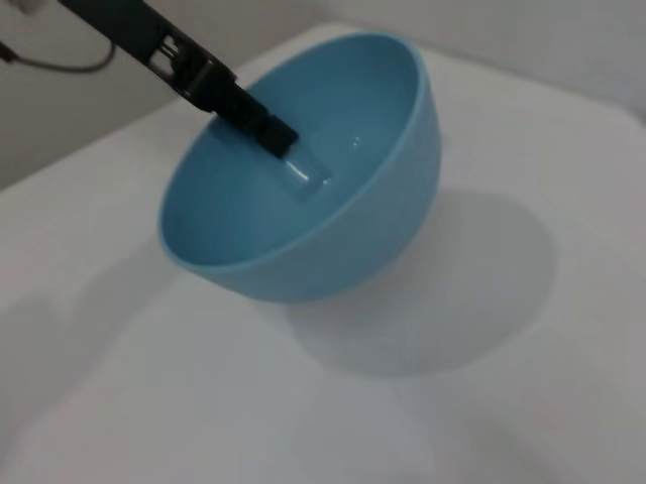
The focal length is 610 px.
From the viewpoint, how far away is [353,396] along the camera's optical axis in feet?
1.075

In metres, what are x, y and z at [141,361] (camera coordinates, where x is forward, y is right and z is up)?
(0.389, -0.119, -0.075)

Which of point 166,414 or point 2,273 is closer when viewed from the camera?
point 166,414

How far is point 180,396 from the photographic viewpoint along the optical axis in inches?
14.11

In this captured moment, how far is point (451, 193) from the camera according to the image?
42.3cm

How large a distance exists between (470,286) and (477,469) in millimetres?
109

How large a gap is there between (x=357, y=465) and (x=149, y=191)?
1.097ft

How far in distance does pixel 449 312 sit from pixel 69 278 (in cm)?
29.8

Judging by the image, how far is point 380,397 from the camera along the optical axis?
1.064ft

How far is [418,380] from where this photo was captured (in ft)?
1.071

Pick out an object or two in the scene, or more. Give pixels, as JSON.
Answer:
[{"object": "bowl", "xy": [312, 203]}]

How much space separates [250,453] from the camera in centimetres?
31.9

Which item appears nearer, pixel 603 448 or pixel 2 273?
pixel 603 448

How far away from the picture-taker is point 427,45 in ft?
1.929

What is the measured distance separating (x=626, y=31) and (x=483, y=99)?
0.113 meters

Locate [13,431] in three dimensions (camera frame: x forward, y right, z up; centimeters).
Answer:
(37.3, -19.1, -11.4)

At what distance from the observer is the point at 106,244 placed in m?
0.499

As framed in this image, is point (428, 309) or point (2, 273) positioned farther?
point (2, 273)
